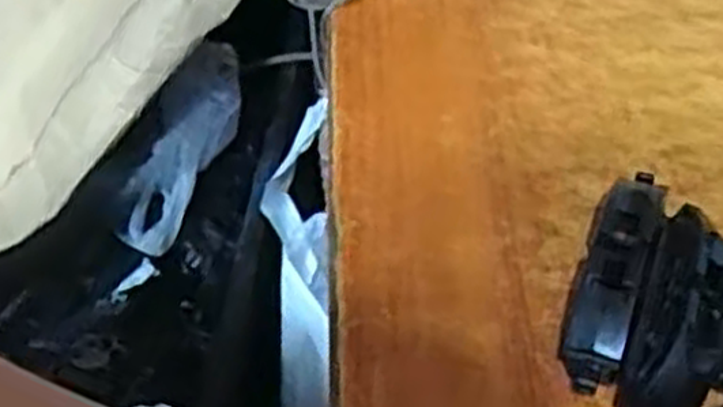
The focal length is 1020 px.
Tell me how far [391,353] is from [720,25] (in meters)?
0.214

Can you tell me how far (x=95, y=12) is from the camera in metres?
0.807

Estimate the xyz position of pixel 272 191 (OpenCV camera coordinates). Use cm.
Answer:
(-6.3, -0.9, 73.4)

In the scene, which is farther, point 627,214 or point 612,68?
point 612,68

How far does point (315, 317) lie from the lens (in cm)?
72.0

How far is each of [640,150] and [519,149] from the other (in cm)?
4.2

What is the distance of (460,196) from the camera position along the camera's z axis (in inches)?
13.33

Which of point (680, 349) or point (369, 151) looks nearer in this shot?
point (680, 349)

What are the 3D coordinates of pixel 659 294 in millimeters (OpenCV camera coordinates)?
(81, 25, 277)

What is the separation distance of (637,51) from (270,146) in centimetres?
51.2

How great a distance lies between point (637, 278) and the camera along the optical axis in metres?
0.284

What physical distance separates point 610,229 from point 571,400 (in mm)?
55

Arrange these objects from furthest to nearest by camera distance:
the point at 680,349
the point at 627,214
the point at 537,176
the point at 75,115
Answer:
1. the point at 75,115
2. the point at 537,176
3. the point at 627,214
4. the point at 680,349

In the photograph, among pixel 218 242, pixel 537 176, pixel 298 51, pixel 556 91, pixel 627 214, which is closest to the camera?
pixel 627 214

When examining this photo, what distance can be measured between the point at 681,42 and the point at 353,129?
5.45 inches

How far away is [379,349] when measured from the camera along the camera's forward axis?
11.55 inches

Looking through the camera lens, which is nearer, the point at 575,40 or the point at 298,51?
the point at 575,40

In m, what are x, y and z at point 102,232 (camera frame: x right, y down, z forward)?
(-0.203, 0.022, 0.814)

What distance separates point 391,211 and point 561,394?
8.6cm

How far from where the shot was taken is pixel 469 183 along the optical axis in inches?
13.57

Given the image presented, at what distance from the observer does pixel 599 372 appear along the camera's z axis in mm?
275

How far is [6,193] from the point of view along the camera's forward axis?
0.760 metres

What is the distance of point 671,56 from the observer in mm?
396
